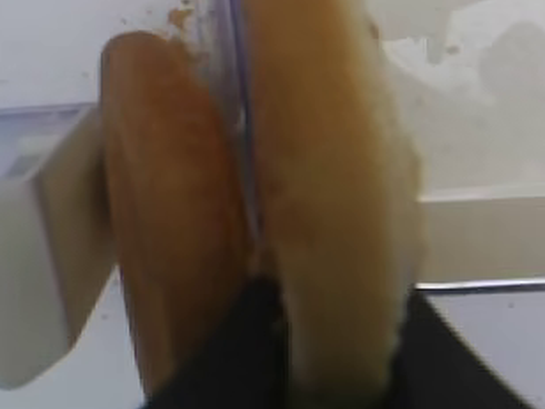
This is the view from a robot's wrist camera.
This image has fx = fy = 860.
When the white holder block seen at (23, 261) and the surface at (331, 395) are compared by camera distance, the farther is the white holder block seen at (23, 261).
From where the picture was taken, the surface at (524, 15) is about 18.7 cm away.
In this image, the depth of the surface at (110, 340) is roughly 24.1 cm.
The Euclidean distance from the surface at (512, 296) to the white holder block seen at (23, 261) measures 12.2 cm.
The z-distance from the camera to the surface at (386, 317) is 9.3 cm.
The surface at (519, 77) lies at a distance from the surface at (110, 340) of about 12.8 cm.
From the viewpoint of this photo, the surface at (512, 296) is 22.3 cm away.
